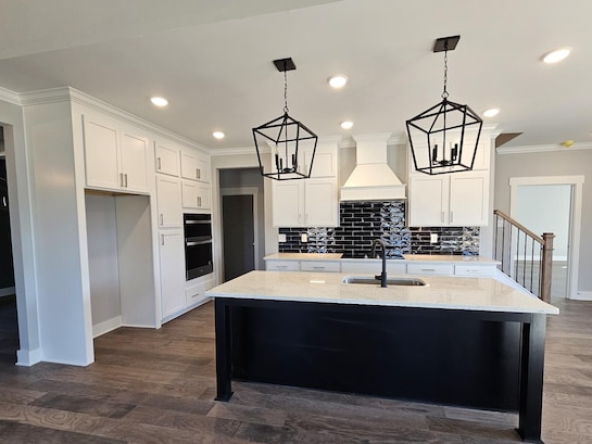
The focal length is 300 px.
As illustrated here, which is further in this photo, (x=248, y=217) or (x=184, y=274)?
(x=248, y=217)

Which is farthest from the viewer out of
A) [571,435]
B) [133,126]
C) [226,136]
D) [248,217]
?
[248,217]

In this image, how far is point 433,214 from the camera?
4.05 m

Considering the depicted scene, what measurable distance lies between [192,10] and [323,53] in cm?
102

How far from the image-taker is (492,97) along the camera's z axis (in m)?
2.89

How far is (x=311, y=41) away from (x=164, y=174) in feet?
8.92

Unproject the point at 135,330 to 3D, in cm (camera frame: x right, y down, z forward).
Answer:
(-200, 137, 384)

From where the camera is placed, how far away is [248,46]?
6.93 ft

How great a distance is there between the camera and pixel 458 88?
272cm

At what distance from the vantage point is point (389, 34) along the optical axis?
76.9 inches

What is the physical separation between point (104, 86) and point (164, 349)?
2585mm

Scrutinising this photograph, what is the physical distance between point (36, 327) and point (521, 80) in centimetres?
500

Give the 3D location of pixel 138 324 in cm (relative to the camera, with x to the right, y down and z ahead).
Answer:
(-202, 132, 396)

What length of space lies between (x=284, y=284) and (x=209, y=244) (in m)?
2.90

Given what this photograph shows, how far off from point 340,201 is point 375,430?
3043 millimetres

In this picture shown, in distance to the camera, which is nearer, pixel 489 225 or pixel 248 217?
pixel 489 225

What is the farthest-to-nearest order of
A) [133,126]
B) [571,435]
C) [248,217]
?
[248,217]
[133,126]
[571,435]

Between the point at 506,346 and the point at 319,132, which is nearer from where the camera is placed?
the point at 506,346

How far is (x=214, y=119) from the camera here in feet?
11.9

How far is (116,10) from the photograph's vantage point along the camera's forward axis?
4.89 feet

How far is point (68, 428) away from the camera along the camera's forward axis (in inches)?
79.4

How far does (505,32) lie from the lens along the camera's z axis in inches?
74.7

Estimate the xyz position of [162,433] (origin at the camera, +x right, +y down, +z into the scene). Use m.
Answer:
(-0.85, 1.36, 1.93)
